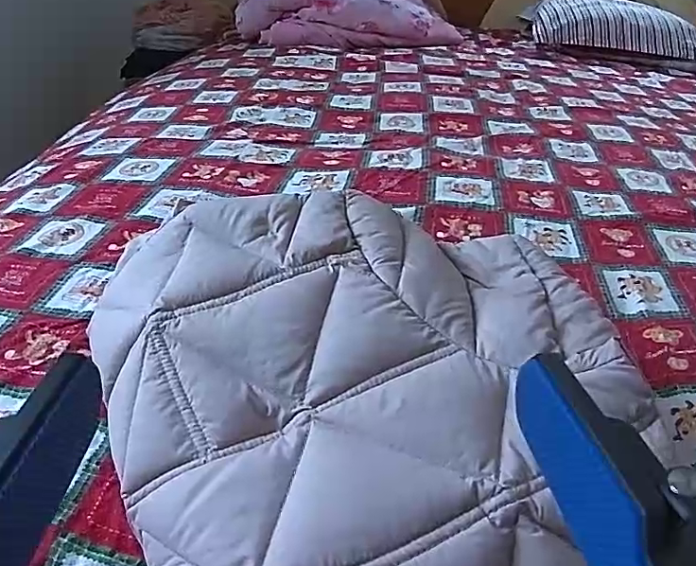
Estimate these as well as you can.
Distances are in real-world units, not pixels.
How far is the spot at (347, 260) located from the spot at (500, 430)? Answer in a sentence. In the real scene, the spot at (347, 260) and the spot at (500, 430) are separated by 12.2cm, point to point.
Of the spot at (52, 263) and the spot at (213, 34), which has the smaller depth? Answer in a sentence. For the spot at (52, 263) versus the spot at (213, 34), closer to the camera is the spot at (52, 263).
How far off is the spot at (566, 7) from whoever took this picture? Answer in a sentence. The depth of the spot at (566, 7) is 140.9cm.
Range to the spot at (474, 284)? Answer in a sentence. The spot at (474, 284) appears at a camera distance of 31.8cm.
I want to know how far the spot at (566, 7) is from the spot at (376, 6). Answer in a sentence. Between the spot at (566, 7) and the spot at (376, 6), the distance is 54.9cm.
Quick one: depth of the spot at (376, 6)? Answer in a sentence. From where the picture was taken, the spot at (376, 6) is about 136.1cm away.
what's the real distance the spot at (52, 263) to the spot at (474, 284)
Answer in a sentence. The distance separating the spot at (52, 263) and the spot at (474, 284) is roughly 41.8cm.
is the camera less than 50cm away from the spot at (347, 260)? Yes.
